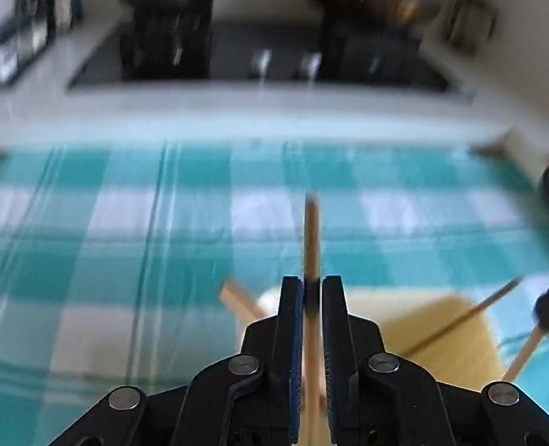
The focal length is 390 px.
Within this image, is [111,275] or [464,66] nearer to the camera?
[111,275]

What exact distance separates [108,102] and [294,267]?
373mm

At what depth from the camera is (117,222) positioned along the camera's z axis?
1.410 feet

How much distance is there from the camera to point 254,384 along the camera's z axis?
73 mm

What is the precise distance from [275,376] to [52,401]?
30.4 cm

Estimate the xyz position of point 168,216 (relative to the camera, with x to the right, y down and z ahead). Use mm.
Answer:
(-126, -6, 446)

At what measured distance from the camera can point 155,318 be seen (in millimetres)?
347

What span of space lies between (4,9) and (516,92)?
1.223 meters

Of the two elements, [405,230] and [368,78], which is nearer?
[405,230]

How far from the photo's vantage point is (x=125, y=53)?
642mm

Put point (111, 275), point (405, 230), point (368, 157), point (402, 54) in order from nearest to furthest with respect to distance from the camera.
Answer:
1. point (111, 275)
2. point (405, 230)
3. point (368, 157)
4. point (402, 54)

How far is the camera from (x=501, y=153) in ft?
2.060

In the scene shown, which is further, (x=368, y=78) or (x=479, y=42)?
(x=479, y=42)

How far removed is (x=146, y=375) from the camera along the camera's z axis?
0.305m

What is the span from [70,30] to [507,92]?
3.527 feet

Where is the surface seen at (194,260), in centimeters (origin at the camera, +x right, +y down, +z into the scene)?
(-8.5, 4.1, 40.4)

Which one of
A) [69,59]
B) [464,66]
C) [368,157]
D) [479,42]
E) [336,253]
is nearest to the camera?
[336,253]

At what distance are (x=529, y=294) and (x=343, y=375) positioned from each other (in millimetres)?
440

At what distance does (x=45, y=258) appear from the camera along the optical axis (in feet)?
1.240

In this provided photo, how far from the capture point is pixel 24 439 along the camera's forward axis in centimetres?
23.7

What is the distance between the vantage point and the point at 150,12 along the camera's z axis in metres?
0.629

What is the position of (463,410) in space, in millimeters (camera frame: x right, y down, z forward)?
(37, 39, 65)

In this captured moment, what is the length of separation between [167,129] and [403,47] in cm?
52.1
